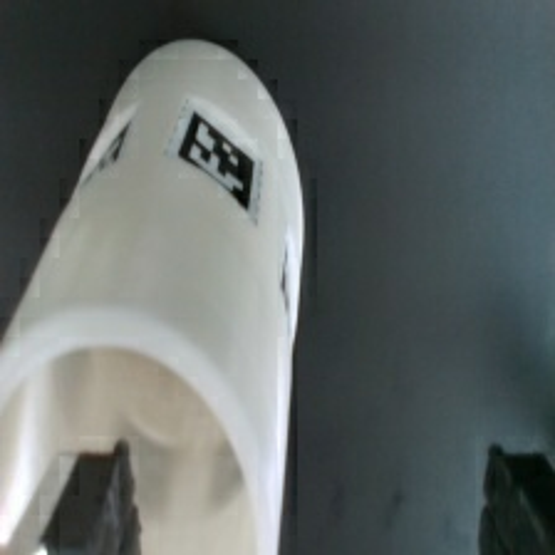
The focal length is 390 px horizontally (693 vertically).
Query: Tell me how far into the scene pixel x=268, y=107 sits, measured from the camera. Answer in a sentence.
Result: Seen from the camera, pixel x=268, y=107 lies at a depth of 15.2 cm.
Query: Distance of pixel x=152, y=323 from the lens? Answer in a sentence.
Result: As far as I can tell, pixel x=152, y=323 is 7.2 cm from the camera.
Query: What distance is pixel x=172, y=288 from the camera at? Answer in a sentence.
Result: Seen from the camera, pixel x=172, y=288 lies at a depth of 7.8 cm.
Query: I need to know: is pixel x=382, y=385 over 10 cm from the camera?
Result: Yes
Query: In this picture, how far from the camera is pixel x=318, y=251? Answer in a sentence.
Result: The estimated depth of pixel x=318, y=251 from the camera is 17.6 cm.
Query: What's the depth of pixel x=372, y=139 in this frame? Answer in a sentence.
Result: The estimated depth of pixel x=372, y=139 from the camera is 16.6 cm.
